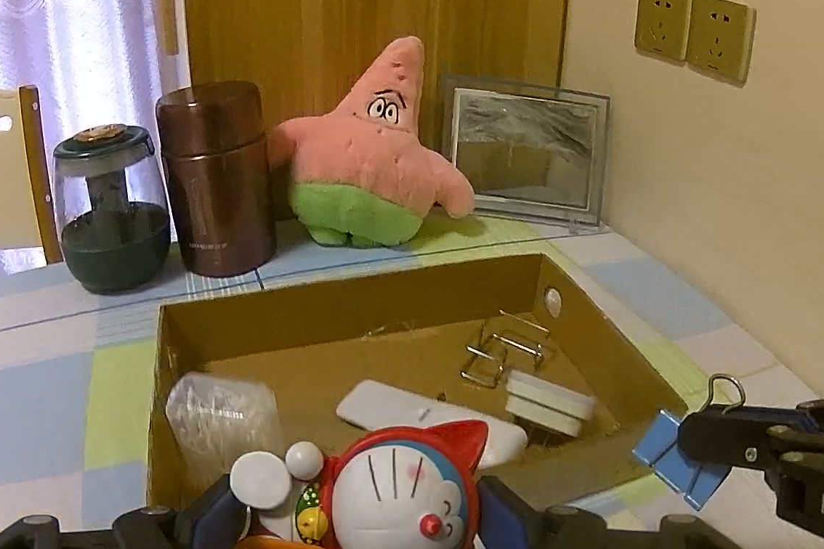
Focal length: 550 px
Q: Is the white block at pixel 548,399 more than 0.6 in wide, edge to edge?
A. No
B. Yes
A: B
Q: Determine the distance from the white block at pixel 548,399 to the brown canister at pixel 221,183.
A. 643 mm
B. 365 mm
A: B
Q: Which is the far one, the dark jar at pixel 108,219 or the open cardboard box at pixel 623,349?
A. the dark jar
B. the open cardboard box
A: A
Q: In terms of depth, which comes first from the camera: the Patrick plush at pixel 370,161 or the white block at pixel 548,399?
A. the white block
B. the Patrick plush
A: A
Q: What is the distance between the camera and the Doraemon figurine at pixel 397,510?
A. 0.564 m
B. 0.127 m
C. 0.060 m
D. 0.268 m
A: B
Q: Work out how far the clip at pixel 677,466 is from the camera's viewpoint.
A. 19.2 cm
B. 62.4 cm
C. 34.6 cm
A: A
